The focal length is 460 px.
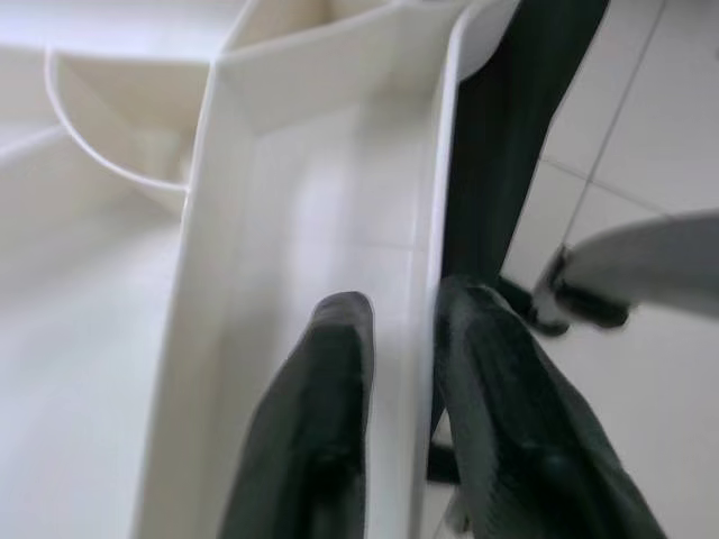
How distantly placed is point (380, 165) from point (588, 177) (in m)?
0.855

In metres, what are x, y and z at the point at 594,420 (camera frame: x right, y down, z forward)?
(0.031, 0.021, 0.062)

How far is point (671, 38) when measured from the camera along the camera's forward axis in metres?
0.903

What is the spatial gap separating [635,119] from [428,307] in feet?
3.239

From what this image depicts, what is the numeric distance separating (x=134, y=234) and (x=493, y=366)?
0.447 feet

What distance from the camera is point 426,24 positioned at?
0.406ft

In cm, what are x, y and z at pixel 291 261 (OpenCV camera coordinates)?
(-2.3, -0.2, 14.3)

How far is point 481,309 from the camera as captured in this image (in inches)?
3.09

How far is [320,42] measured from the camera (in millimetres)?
125

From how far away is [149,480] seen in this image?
9.2 centimetres

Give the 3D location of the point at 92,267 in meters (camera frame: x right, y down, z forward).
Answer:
(-0.093, 0.000, 0.154)

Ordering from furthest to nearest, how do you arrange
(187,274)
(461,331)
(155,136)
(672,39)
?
(672,39) > (155,136) > (187,274) > (461,331)

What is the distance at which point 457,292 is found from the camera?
0.087 meters

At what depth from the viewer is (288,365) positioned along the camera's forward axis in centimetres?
7.1

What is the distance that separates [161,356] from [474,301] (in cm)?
6.9

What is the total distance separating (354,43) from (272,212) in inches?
2.21

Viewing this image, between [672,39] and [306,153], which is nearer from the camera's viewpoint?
[306,153]

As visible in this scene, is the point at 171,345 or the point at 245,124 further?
the point at 245,124

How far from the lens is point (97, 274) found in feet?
0.503

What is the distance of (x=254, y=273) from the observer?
0.141 metres

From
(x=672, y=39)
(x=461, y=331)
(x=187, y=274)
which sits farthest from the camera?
(x=672, y=39)

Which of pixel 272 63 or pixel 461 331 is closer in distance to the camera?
pixel 461 331
